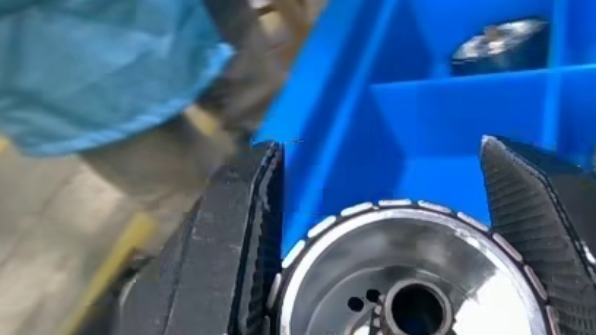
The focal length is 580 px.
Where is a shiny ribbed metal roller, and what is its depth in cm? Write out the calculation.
Position in the image: (412, 325)
Opposite edges: (266, 323), (555, 323)
Span in the image = 555 - 266 = 289 px
True span ≈ 3.6 cm
Depth = focal length × true span / span in the image = 580 × 3.6 / 289 = 7.2 cm
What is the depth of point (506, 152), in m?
0.092
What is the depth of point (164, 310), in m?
0.062
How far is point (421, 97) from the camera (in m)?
0.175
